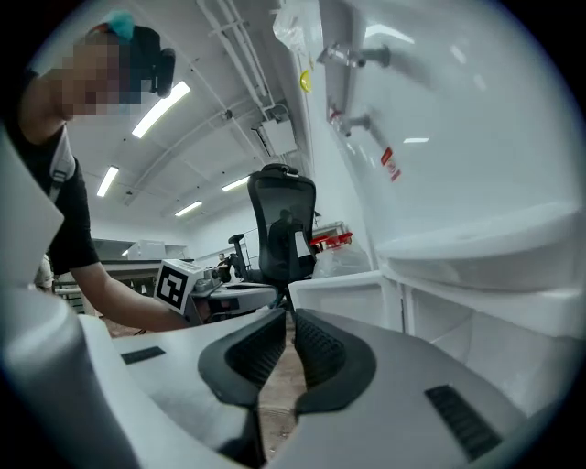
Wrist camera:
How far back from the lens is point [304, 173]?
Approximately 13.9ft

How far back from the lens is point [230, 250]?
Approximately 15.1ft

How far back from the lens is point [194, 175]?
Approximately 10.6ft

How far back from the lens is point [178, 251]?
Approximately 14.6ft

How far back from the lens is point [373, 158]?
Approximately 0.6ft

